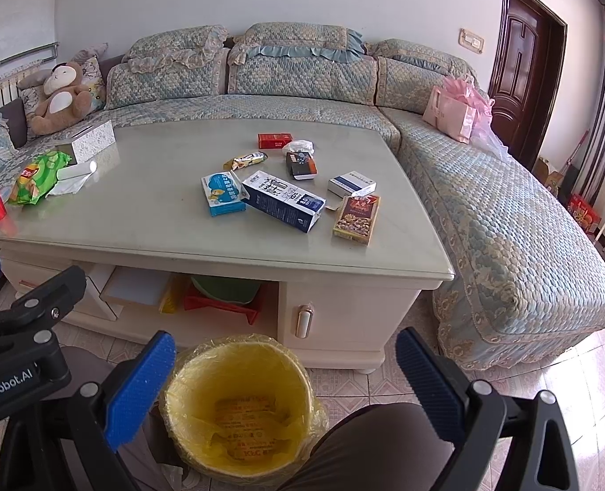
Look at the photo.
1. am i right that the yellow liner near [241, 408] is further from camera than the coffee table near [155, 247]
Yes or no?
yes
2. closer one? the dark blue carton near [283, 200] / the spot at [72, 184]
the dark blue carton near [283, 200]
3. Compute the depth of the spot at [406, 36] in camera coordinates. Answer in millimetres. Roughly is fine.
1419 millimeters
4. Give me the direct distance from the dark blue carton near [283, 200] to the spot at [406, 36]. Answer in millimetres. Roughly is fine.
1927 millimeters
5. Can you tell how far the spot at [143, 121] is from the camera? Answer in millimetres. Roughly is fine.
1047 millimeters
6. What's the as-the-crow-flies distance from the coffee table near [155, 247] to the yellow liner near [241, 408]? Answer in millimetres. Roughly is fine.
467 millimeters
